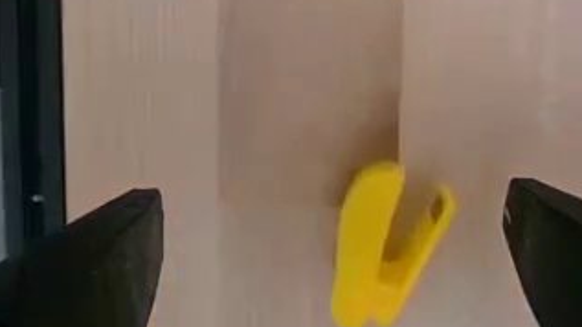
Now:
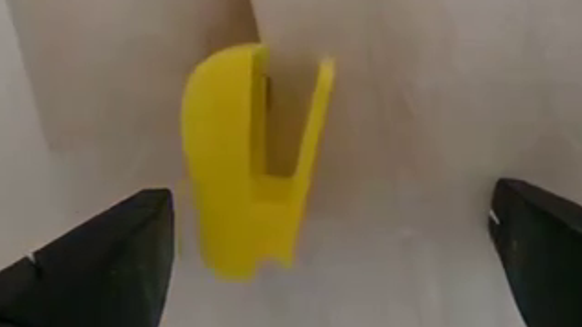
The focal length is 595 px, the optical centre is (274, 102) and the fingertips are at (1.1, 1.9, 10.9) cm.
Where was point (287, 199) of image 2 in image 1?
[400, 285]
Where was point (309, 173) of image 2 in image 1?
[420, 270]
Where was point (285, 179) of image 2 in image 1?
[397, 266]
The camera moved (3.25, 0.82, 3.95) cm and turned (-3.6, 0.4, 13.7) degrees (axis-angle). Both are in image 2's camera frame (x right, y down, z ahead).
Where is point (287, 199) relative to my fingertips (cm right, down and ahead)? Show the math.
In image 1: (400, 285)
Lens distortion: small
Corrected for the turn = (400, 285) rotated by (3.6, -0.4, -13.7) degrees = (428, 211)
Shift in x = 428 - 287 = 141 px
Pixels from centre = 428 - 274 = 154 px
Depth = (focal length * move right - pixels from centre * move ahead) / shift = (595 * 3.25 - 154 * 3.95) / 141 = (1933.75 - 608.3) / 141 = 1325.45 / 141 = 9.4 cm
Right of the camera = (x - centre x) * depth / focal length = (287 - 274) * 9.4 / 595 = 0.2 cm
Down from the camera = (y - centre y) * depth / focal length = (199 - 102) * 9.4 / 595 = 1.5 cm
Offset = (right, down, depth) - fingertips = (0.2, 1.5, 9.4) - (1.1, 1.9, 10.9) = (-0.9, -0.4, -1.5) cm
Between the fingers? yes
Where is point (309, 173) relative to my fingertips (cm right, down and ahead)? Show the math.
In image 1: (420, 270)
Lens distortion: small
Corrected for the turn = (420, 270) rotated by (3.6, -0.4, -13.7) degrees = (444, 192)
Shift in x = 444 - 309 = 135 px
Pixels from centre = 444 - 274 = 170 px
Depth = (focal length * move right - pixels from centre * move ahead) / shift = (595 * 3.25 - 170 * 3.95) / 135 = (1933.75 - 671.5) / 135 = 1262.25 / 135 = 9.3 cm
Right of the camera = (x - centre x) * depth / focal length = (309 - 274) * 9.3 / 595 = 0.5 cm
Down from the camera = (y - centre y) * depth / focal length = (173 - 102) * 9.3 / 595 = 1.1 cm
Offset = (right, down, depth) - fingertips = (0.5, 1.1, 9.3) - (1.1, 1.9, 10.9) = (-0.6, -0.8, -1.6) cm
Between the fingers? maybe
